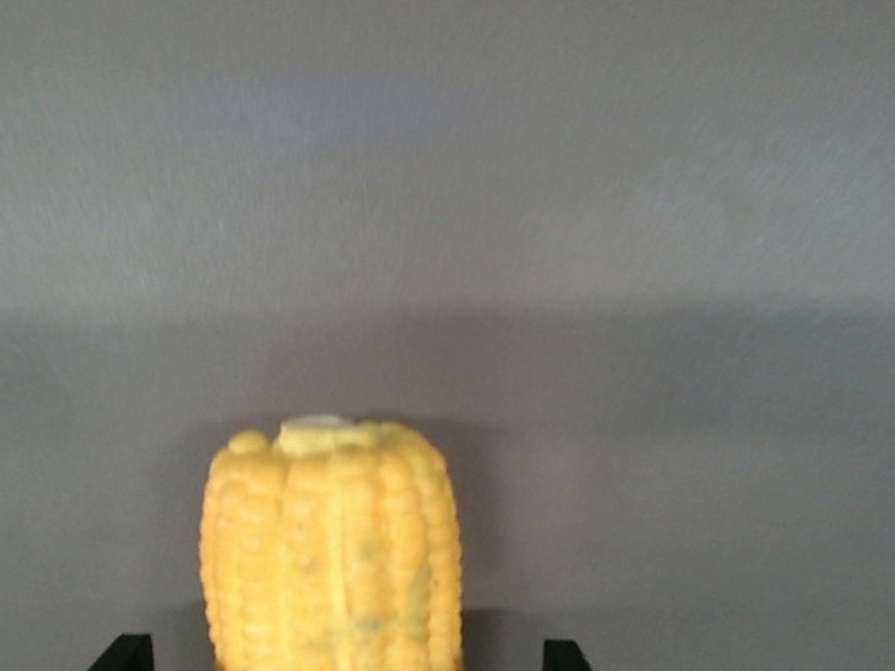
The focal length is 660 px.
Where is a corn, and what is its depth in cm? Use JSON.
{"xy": [334, 582], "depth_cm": 11.4}
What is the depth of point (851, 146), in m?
0.141
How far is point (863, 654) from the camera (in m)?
0.162
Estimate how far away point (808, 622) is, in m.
0.161
